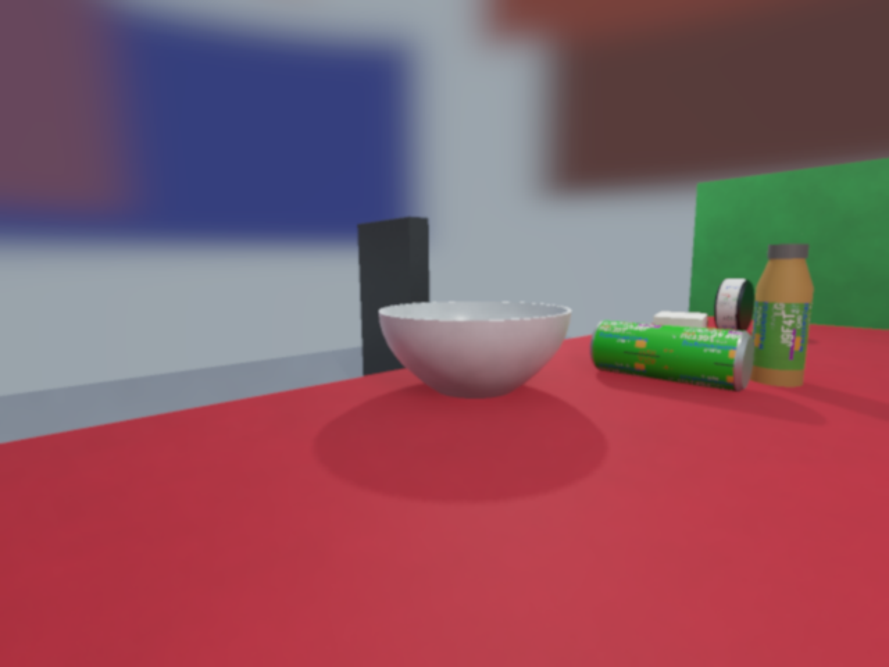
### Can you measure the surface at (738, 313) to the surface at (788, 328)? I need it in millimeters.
304

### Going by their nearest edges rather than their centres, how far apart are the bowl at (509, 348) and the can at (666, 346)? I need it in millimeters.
53

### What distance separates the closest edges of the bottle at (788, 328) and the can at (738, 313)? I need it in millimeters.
259

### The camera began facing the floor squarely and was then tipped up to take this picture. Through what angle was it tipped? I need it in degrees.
81

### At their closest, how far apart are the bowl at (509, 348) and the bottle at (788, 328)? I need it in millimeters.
181

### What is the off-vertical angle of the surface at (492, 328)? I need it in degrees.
5

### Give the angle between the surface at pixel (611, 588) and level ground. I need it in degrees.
0

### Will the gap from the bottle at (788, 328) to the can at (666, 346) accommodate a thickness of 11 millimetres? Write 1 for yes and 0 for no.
1

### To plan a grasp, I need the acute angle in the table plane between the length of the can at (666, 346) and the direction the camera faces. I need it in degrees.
46

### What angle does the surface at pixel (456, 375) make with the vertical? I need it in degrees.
41

